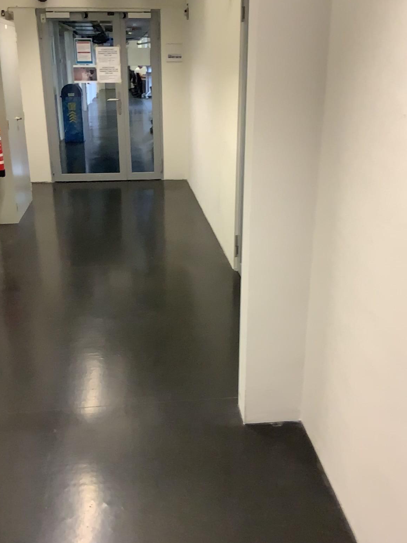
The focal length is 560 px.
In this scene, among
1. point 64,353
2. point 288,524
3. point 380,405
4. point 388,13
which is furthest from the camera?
point 64,353

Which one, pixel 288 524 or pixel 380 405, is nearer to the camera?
pixel 380 405

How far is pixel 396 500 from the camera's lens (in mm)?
1621

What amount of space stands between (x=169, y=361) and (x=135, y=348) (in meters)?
0.25

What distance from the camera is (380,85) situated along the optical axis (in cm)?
159

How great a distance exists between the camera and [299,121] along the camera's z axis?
81.7 inches

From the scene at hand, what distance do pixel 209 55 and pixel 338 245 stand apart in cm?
339

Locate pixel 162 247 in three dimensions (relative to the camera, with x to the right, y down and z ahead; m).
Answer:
(-0.35, -0.20, 4.78)

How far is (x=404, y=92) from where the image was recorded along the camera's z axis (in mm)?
1452

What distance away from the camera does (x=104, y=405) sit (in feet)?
8.67

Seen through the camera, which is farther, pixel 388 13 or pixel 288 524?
pixel 288 524

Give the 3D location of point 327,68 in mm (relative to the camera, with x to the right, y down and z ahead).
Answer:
(452, -734, 2018)

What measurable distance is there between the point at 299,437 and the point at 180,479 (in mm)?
568

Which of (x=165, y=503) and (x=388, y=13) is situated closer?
(x=388, y=13)

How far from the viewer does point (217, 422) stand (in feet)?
8.35

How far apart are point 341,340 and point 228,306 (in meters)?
1.70

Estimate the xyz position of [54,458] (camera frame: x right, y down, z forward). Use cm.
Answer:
(-61, 76, 230)

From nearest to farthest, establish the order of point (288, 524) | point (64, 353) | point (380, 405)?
point (380, 405), point (288, 524), point (64, 353)

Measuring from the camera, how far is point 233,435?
8.07 feet

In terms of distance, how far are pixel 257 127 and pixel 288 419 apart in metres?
1.30

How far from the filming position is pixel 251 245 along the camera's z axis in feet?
7.34

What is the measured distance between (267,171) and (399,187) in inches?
27.0

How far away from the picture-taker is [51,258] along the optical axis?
4.52m
